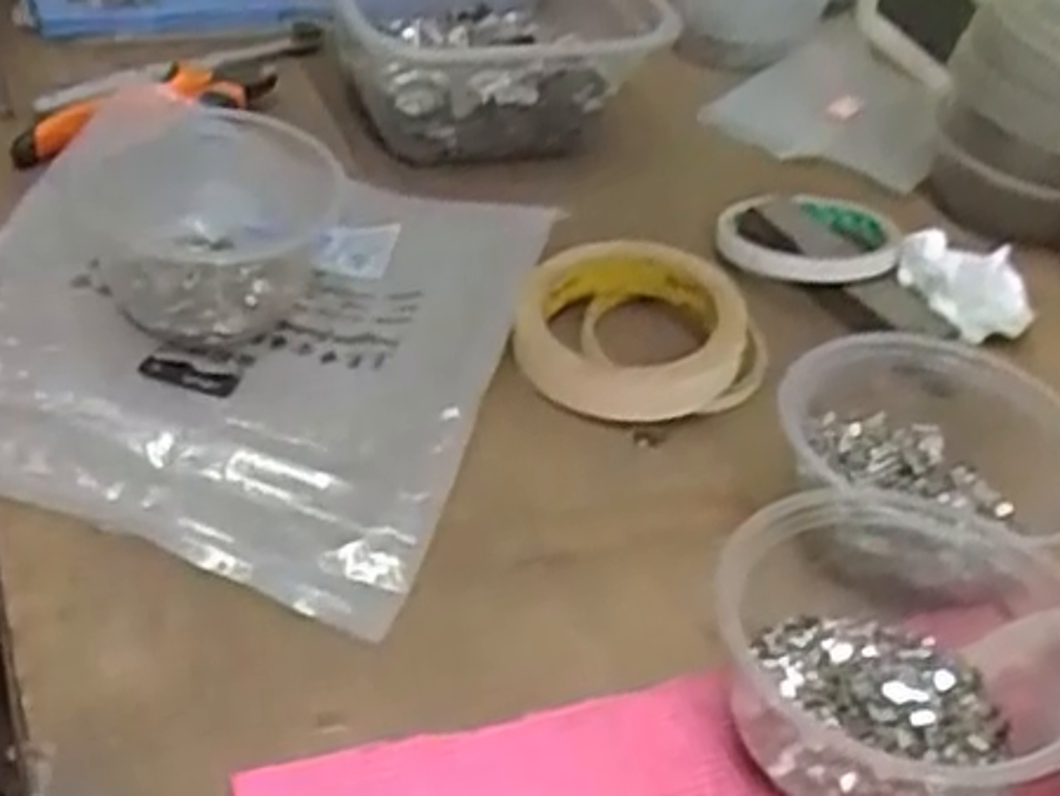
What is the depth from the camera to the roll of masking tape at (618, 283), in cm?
62.2
